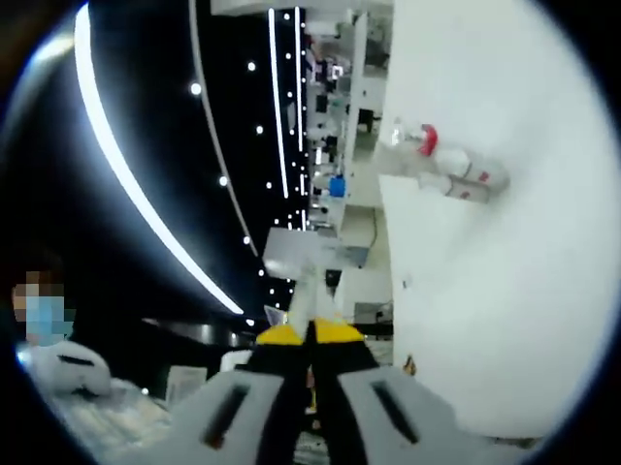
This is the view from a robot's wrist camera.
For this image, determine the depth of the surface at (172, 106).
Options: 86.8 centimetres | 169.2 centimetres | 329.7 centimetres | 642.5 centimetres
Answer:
169.2 centimetres
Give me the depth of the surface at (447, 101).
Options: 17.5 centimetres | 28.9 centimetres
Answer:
28.9 centimetres
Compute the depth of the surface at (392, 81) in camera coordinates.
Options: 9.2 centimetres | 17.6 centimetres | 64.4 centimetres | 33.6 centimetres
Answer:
64.4 centimetres
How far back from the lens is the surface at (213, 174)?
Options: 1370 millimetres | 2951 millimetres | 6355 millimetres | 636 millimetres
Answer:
2951 millimetres
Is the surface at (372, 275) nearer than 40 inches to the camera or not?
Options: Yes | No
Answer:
No
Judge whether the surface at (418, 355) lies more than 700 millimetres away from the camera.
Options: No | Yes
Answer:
No
